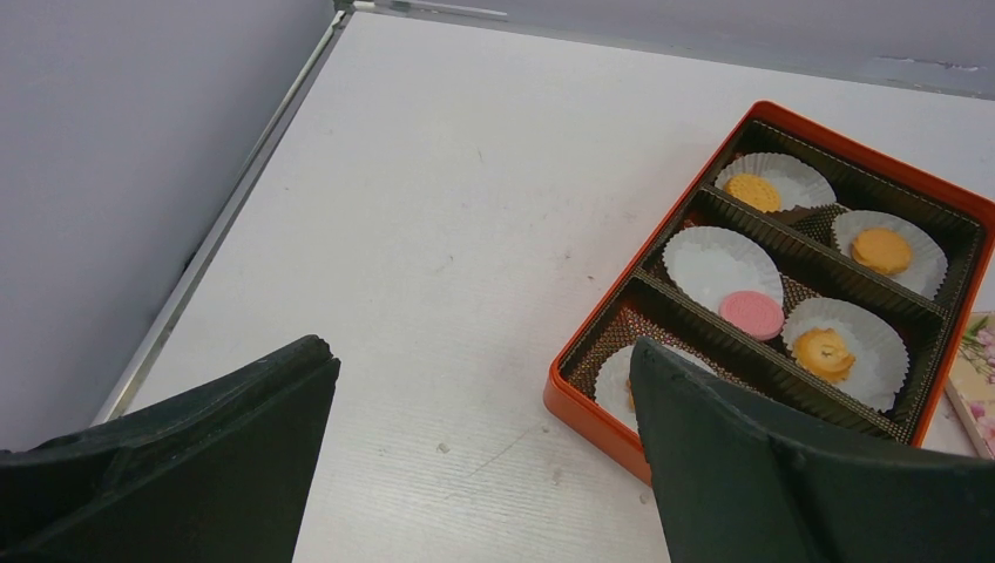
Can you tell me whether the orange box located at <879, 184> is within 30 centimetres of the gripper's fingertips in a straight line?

no

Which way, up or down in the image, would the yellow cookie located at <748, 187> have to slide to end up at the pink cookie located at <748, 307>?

down

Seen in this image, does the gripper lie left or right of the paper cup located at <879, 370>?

left

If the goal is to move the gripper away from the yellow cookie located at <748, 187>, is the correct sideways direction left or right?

left

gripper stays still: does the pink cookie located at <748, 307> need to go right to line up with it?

no

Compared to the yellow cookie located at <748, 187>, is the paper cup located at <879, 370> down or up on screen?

down

